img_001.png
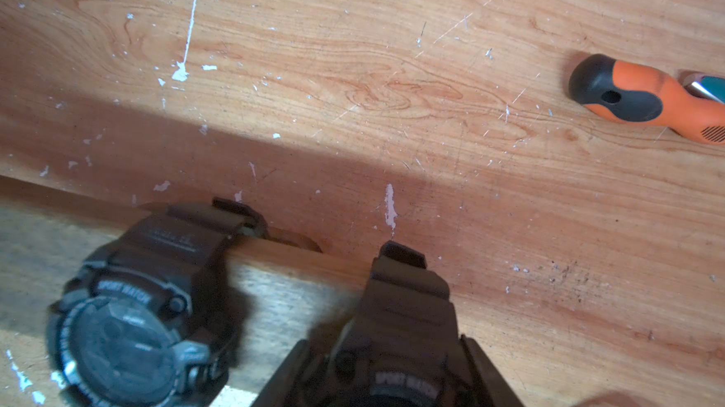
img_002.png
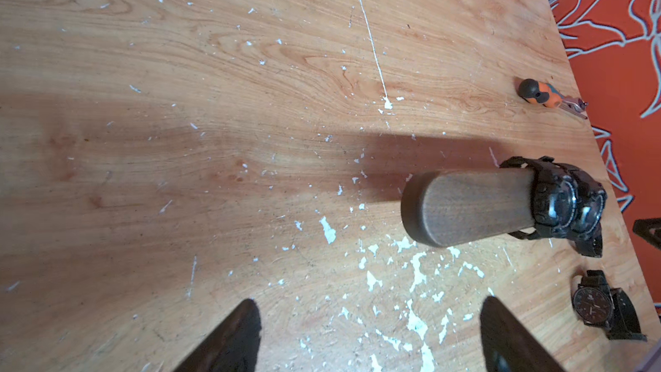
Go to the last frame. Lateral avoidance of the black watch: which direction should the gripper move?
left

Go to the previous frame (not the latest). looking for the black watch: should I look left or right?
left

